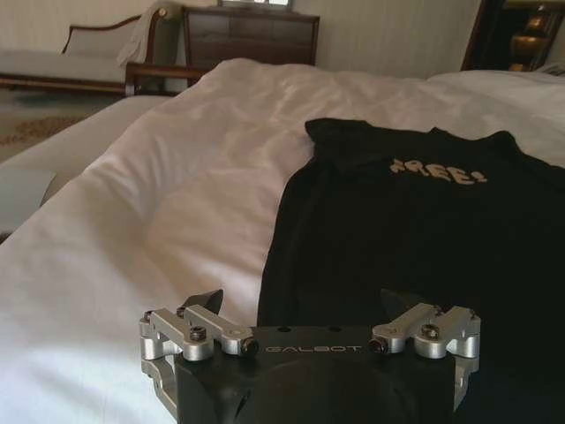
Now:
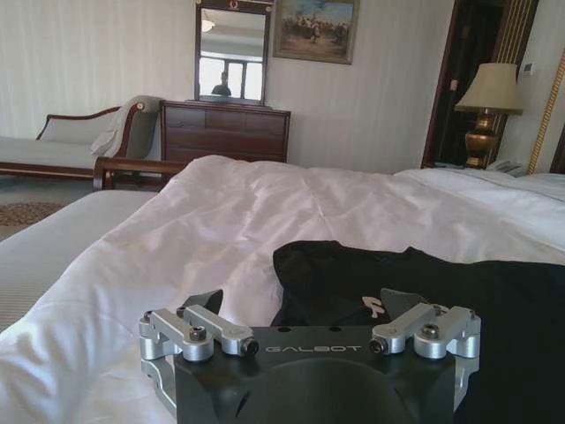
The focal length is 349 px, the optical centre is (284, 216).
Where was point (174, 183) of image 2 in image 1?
[206, 78]
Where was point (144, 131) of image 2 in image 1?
[168, 41]
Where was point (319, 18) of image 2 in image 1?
out of view
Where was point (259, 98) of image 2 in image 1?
[285, 3]
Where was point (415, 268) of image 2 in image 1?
[438, 143]
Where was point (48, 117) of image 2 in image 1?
[71, 28]
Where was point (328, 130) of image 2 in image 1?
[360, 38]
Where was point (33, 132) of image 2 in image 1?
[57, 45]
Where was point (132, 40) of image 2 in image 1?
out of view
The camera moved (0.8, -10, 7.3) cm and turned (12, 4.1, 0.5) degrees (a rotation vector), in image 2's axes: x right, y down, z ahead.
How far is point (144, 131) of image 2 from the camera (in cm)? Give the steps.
Same point in image 1: (168, 41)
Lens distortion: small
Corrected for the turn = (168, 41) rotated by (-12, -4.1, -0.5) degrees = (149, 123)
Parallax in y = 123 - 131 = -8 px, too small to triangulate
Estimated depth ≈ 306.2 cm
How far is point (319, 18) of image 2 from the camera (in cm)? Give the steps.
Same point in image 1: out of view, so can't triangulate
Estimated depth ≈ 335.2 cm
